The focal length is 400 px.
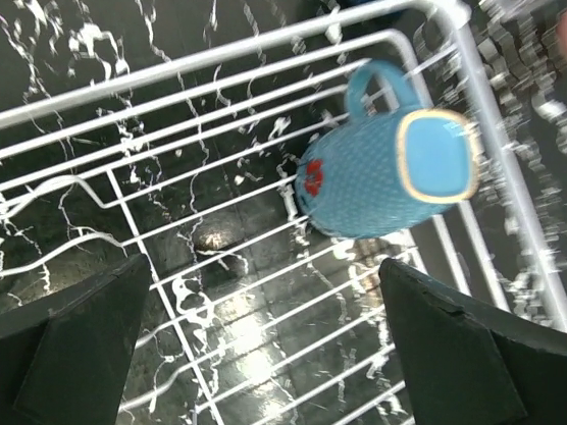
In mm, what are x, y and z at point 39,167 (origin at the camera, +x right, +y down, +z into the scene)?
(-166, -31, 264)

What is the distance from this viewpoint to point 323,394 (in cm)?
31.4

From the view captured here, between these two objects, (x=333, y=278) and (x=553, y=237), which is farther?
(x=553, y=237)

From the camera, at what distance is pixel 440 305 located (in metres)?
0.104

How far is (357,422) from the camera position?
0.321 m

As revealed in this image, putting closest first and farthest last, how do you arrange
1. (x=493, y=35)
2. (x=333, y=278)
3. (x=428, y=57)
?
(x=333, y=278), (x=428, y=57), (x=493, y=35)

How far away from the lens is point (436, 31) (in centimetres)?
36.6

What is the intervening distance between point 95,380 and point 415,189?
166mm

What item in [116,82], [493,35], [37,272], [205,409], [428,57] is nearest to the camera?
[116,82]

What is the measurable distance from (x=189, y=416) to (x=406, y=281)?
0.745 feet

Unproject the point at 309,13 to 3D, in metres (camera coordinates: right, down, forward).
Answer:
(0.021, -0.164, 0.330)

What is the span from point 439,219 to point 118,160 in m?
0.268

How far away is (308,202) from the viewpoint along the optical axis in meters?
0.278

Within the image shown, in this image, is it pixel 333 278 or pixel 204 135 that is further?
pixel 333 278

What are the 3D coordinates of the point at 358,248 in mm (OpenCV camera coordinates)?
(62, 29, 330)

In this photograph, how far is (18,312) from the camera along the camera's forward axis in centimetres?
8.8

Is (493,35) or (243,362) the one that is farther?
(493,35)

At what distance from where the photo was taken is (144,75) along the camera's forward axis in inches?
7.09

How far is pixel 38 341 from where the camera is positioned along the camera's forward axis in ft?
0.243

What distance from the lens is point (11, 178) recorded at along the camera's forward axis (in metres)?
0.258

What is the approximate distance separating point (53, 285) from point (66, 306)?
203mm

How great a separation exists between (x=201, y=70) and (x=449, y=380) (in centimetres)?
27.1

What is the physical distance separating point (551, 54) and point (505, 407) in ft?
1.456
